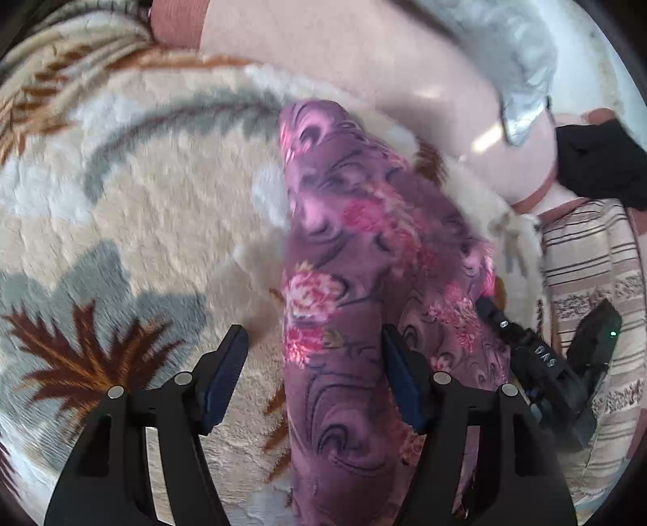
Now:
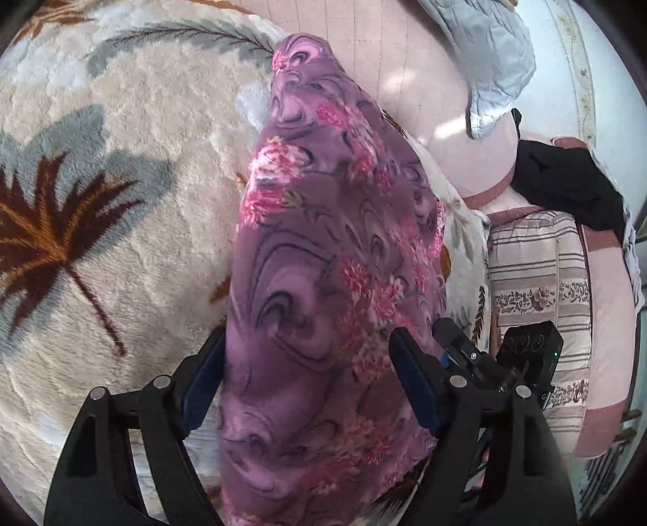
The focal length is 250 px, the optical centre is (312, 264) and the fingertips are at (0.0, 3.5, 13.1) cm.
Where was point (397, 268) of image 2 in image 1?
[438, 347]
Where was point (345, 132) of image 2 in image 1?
[379, 234]
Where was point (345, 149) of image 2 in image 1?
[381, 257]
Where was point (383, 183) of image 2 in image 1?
[428, 262]
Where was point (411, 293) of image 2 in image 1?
[458, 362]
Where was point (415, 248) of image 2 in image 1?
[459, 310]
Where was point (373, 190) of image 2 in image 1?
[419, 275]
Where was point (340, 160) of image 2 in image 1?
[378, 274]
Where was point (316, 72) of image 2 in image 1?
[332, 154]
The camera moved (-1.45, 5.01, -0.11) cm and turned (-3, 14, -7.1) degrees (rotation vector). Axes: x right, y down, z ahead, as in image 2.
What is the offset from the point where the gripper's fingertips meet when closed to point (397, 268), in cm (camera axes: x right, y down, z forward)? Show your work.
In image 1: (438, 347)
Lens distortion: too large to triangulate
Estimated depth: about 14.1 cm
Right of the camera: about 5.0 cm
Down from the camera: about 0.2 cm
Offset = (right, down, depth) - fingertips = (5.0, 0.2, 14.1) - (0.0, 3.5, 13.1) = (5.0, -3.3, 1.0) cm
Would closing now pinch that exact spot? no
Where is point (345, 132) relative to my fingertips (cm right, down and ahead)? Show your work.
In image 1: (379, 234)
Lens distortion: too large to triangulate
Estimated depth: about 11.4 cm
Right of the camera: about 1.7 cm
Down from the camera: about -6.7 cm
Offset = (right, down, depth) - fingertips = (1.7, -6.7, 11.4) - (0.0, 3.5, 13.1) = (1.7, -10.2, -1.7) cm
Would closing now pinch that exact spot? no
